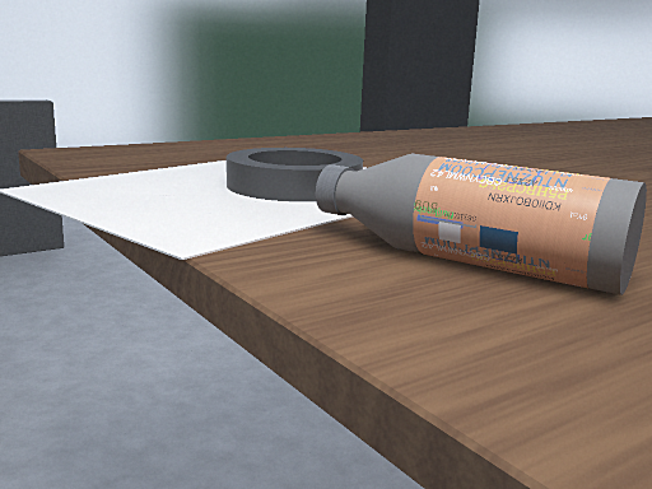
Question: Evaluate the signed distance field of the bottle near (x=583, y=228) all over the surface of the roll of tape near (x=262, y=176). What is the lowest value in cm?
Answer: approximately 7 cm

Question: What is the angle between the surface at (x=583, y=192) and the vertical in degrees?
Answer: approximately 54°

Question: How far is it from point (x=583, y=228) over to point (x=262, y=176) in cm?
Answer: approximately 25 cm

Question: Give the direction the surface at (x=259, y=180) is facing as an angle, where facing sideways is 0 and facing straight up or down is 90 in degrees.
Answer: approximately 0°

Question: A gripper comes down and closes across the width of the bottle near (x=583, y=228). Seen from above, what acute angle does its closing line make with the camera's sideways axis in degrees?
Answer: approximately 58°

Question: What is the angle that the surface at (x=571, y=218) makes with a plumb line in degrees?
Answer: approximately 24°

